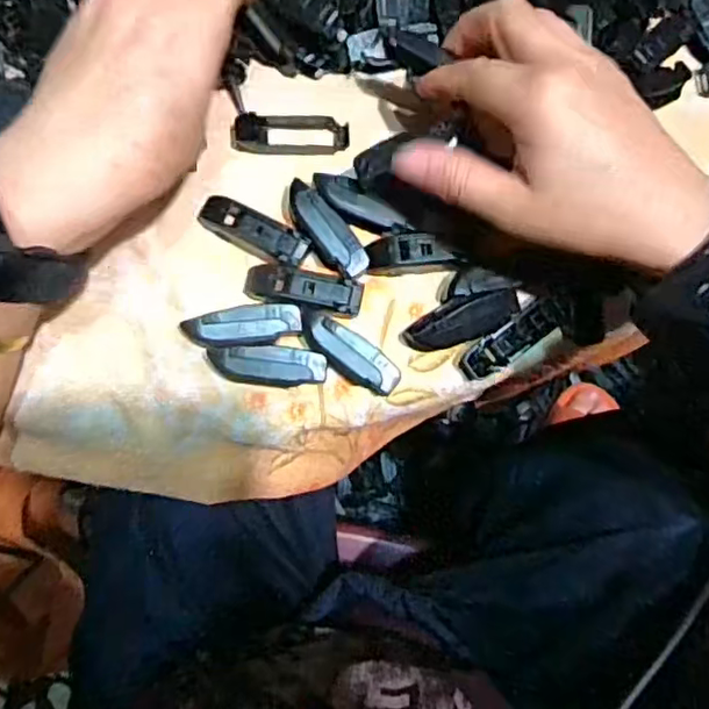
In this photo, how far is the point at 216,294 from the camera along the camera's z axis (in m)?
0.34

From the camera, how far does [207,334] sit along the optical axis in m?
0.32

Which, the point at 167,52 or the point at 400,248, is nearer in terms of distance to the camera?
the point at 167,52

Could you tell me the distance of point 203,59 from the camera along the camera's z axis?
0.27 m

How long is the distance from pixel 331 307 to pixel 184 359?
0.243ft

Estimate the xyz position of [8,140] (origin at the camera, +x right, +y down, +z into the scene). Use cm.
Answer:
(-12.7, -7.9, 25.2)

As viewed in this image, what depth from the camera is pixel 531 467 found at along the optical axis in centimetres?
50.0

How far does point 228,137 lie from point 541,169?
16.2 cm

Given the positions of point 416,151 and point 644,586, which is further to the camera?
point 644,586

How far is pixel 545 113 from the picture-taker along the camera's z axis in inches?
10.38

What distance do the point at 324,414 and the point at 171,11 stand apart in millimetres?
184

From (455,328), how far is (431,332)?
0.01 meters

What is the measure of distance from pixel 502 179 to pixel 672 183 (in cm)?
6.5

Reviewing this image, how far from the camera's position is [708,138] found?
37.7 centimetres

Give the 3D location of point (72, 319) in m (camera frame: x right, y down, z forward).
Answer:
(-0.134, -0.017, 0.326)

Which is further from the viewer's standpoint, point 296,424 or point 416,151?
point 296,424

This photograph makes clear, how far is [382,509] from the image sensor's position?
1.08 metres

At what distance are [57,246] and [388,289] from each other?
0.16 meters

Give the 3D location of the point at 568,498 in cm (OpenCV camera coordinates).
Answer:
(14.2, 9.5, 45.5)

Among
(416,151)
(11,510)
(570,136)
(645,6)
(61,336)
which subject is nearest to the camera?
(570,136)

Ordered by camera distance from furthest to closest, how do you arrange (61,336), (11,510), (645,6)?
1. (11,510)
2. (645,6)
3. (61,336)

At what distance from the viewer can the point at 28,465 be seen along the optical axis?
343 millimetres

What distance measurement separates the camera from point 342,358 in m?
0.32
